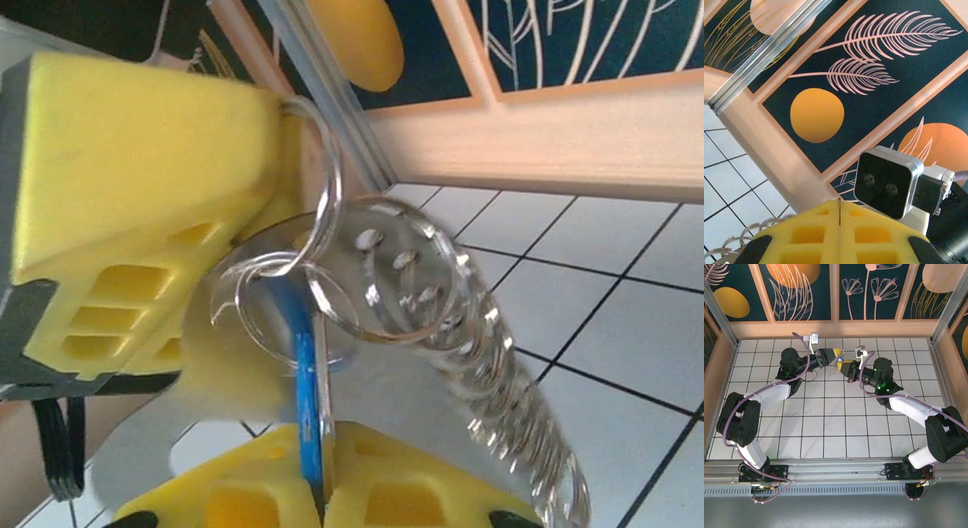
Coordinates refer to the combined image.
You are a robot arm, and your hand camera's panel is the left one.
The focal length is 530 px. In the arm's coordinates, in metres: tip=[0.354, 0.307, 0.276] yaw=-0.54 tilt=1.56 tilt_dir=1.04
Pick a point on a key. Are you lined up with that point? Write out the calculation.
Key: at (310, 401)
Where the gripper would land if it went straight down: (321, 455)
Error right in the picture ≈ 0.009 m (measured in the arm's xy plane; from this camera angle, the point appears left of the landing spot)
Error up in the picture ≈ -0.009 m (measured in the arm's xy plane; from this camera angle, the point appears above the landing spot)
Picture right, in the arm's axes = (cos(yaw), sin(yaw)) = (cos(-0.54), sin(-0.54)) = (0.858, -0.514)
Picture up, in the arm's axes = (-sin(yaw), cos(yaw)) = (0.514, 0.858)
Move = error right × picture right + error up × picture up = 0.009 × (0.858, -0.514) + (-0.009) × (0.514, 0.858) = (0.003, -0.012) m
Target = tip + move = (0.354, 0.307) + (0.003, -0.012) = (0.357, 0.295) m
Distance to move = √(0.003² + (-0.012)²) = 0.012 m
Lined up (within 0.02 m)? 0.012 < 0.02, so yes
